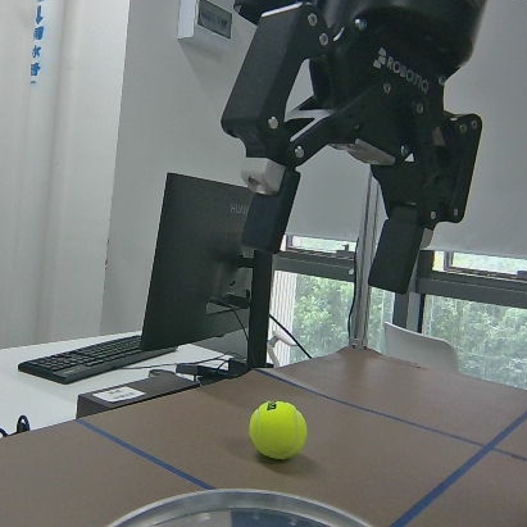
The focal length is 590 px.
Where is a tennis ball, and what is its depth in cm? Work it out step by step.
Position in the image: (278, 431)
Edges: (249, 425), (307, 434)
Apparent size = √((307 − 249)² + (434 − 425)²) = 59 px
Physical size ≈ 6.9 cm
Distance = focal length × physical size / apparent size = 590 × 6.9 / 59 = 69.0 cm
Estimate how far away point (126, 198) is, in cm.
245.1
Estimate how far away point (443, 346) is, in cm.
191.8
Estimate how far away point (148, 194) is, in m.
2.55
